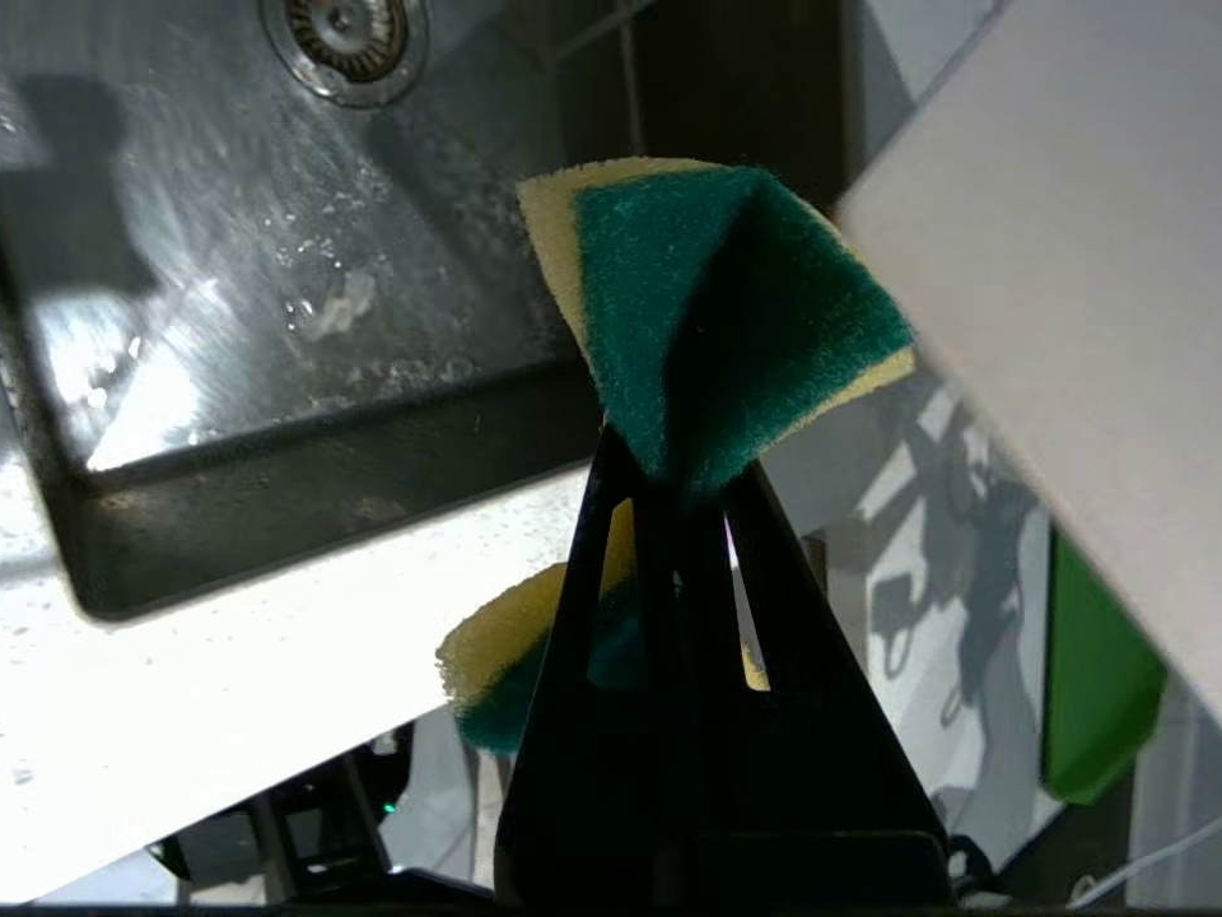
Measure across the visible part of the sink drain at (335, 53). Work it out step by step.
Real size ≈ 10.2 cm
Edge pixels: (279, 53), (424, 53)
Size in the image = 424 − 279 = 145 px
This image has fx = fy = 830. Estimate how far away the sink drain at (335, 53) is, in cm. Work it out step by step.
Distance = focal length × real size ÷ size in the image = 830 × 10.2 ÷ 145 = 58.4 cm
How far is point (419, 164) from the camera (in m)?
0.60
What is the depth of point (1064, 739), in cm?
87.9
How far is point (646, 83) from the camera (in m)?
0.66
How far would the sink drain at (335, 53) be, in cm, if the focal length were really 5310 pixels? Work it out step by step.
Distance = focal length × real size ÷ size in the image = 5310 × 10.2 ÷ 145 = 373.5 cm
